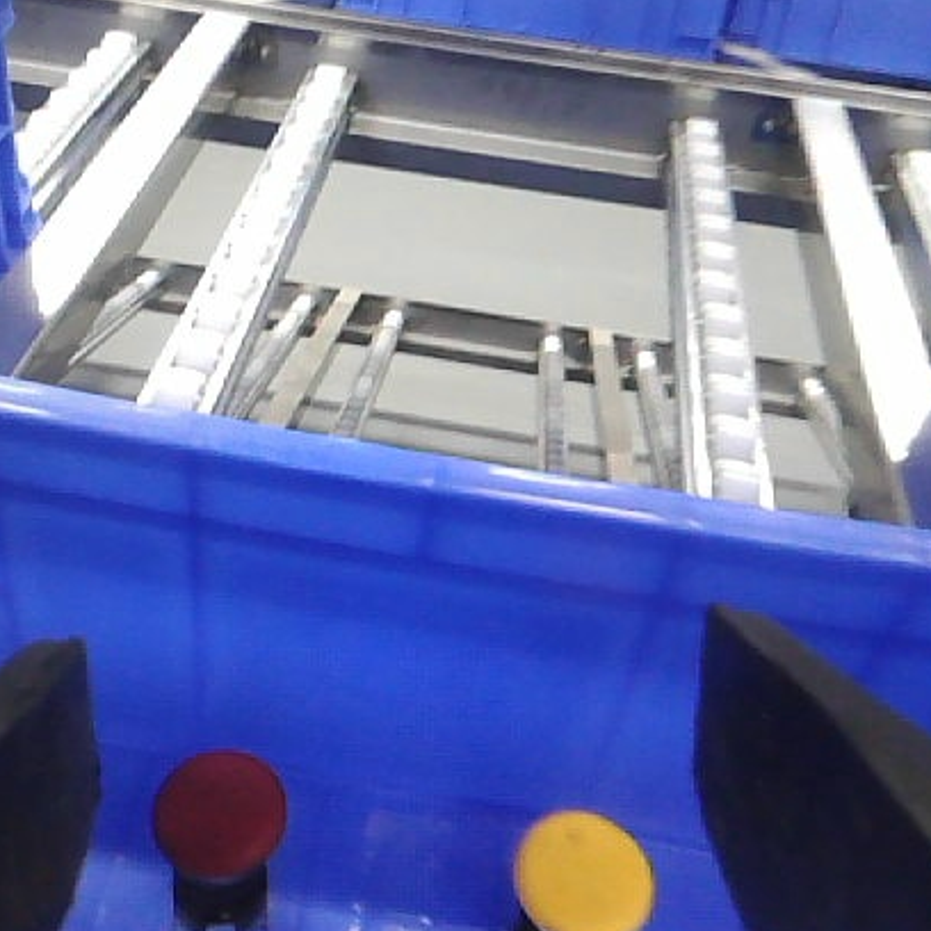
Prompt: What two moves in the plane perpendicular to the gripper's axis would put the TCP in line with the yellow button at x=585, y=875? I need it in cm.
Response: You'd move 5.6 cm to the right and 16.5 cm down.

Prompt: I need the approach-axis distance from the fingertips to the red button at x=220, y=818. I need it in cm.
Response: Roughly 16.3 cm ahead of the tips.

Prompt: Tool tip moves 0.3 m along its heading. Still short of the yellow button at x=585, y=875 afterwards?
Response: No.

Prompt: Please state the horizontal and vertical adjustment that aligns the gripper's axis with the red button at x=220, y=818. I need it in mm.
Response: To line the gripper up with the red button at x=220, y=818 in its own frame, it should move 48 mm to the left and 154 mm down.

